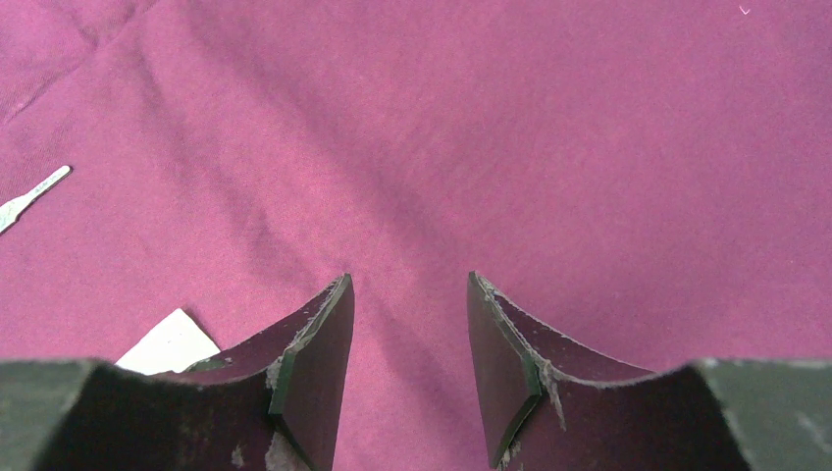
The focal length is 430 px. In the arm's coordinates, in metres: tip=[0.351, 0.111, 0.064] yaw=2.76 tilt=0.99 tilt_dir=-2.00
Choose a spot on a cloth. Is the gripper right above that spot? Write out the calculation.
Cloth: at (573, 147)
Where the gripper would land: (403, 283)
Error right in the image ≈ 0.085 m
Error up in the image ≈ 0.067 m
Image right, in the arm's axes = (cos(yaw), sin(yaw)) = (cos(2.76), sin(2.76)) = (-0.928, 0.372)
Image up, in the arm's axes = (-sin(yaw), cos(yaw)) = (-0.372, -0.928)
Move = error right × image right + error up × image up = 0.085 × (-0.928, 0.372) + 0.067 × (-0.372, -0.928) = (-0.104, -0.031) m
Target = tip + move = (0.351, 0.111) + (-0.104, -0.031) = (0.247, 0.080) m
Length of the move = √((-0.104)² + (-0.031)²) = 0.109 m
Lined up (within 0.02 m)? 0.109 ≥ 0.02, so no
